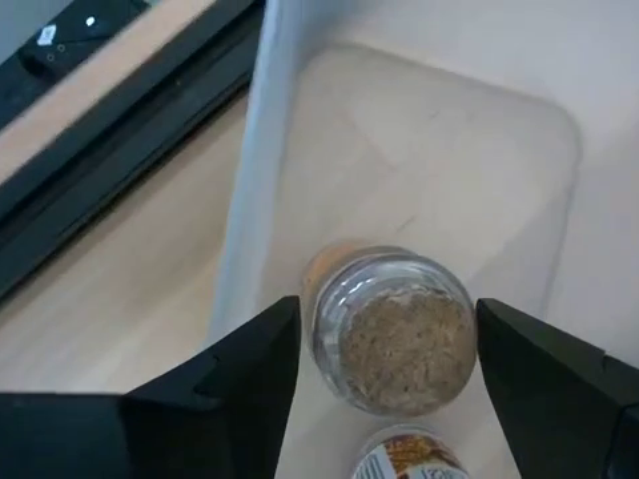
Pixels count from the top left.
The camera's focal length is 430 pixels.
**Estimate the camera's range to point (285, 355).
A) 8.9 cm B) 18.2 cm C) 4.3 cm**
A) 8.9 cm

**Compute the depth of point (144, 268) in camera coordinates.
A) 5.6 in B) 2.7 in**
A) 5.6 in

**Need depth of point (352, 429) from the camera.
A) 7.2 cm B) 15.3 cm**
B) 15.3 cm

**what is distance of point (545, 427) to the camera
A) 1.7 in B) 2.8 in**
B) 2.8 in

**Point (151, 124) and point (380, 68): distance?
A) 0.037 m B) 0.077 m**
B) 0.077 m

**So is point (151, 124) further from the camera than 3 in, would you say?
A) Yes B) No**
A) Yes

